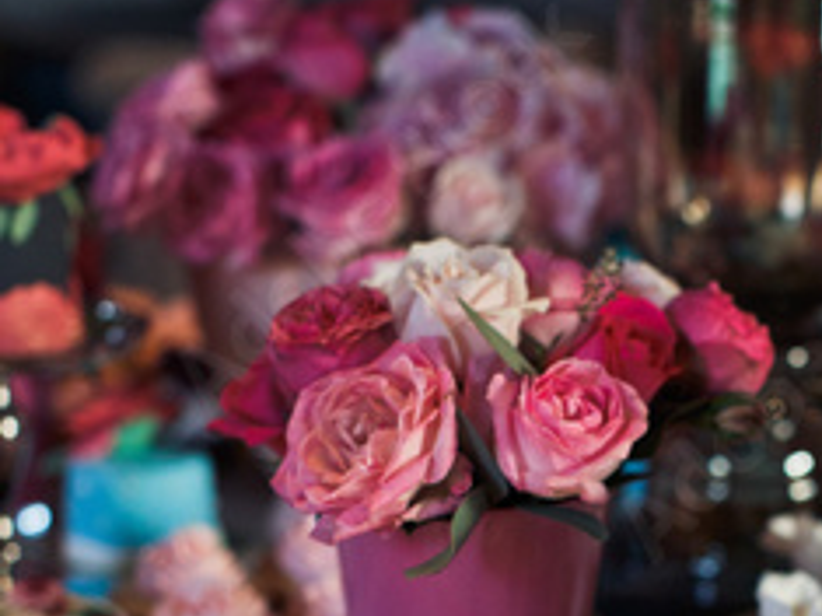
[request] Any idea how far the floral arrangement at (x=480, y=383) is from the spot at (x=687, y=400), in inches?
[reply] roughly 2.8 inches
[request] When you look at this picture and think about how far things are from the camera, which would you say is nearer, the spot at (x=355, y=159) or the floral arrangement at (x=480, y=383)?
[reply] the floral arrangement at (x=480, y=383)
[request] Please report the distance between the lens and the spot at (x=64, y=264). I need it in inches.
[reply] roughly 46.5 inches
[request] From the spot at (x=355, y=159), how far is the spot at (x=393, y=155), in inches?
[reply] roughly 0.7 inches
[request] camera to the spot at (x=687, y=400) distance pls
I need it in inches.
[reply] roughly 38.6 inches
[request] At what distance from the camera does the spot at (x=393, y=155) appear, in inches?
[reply] roughly 51.5 inches
